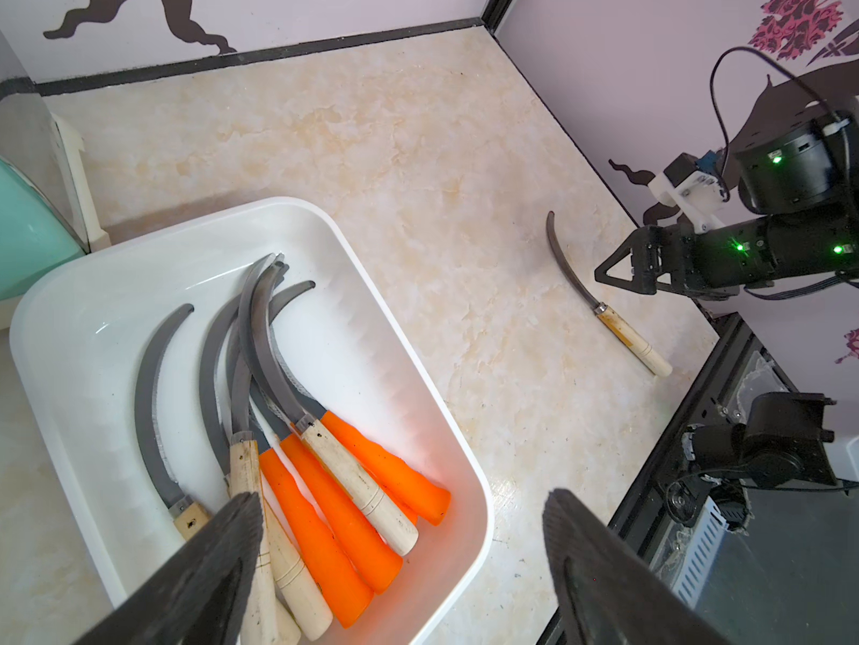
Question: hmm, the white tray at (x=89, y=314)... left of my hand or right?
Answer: Left.

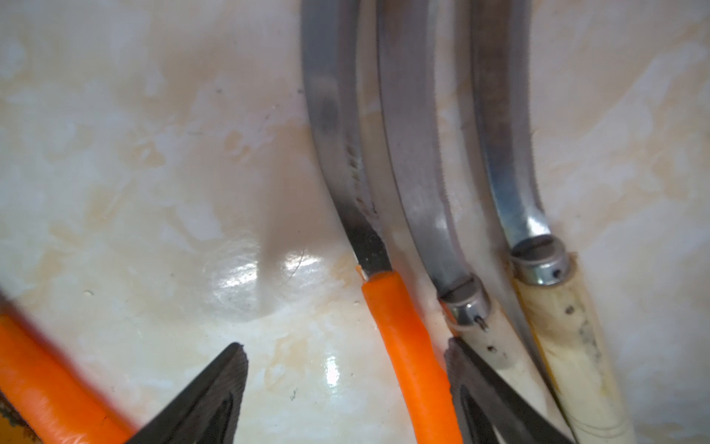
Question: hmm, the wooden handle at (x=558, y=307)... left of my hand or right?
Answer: Right.

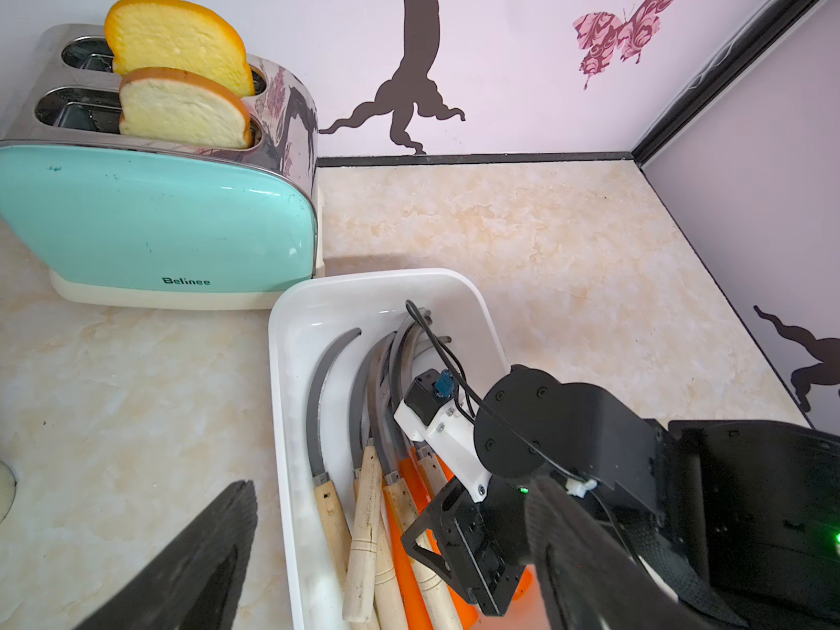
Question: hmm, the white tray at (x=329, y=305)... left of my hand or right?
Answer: Left.

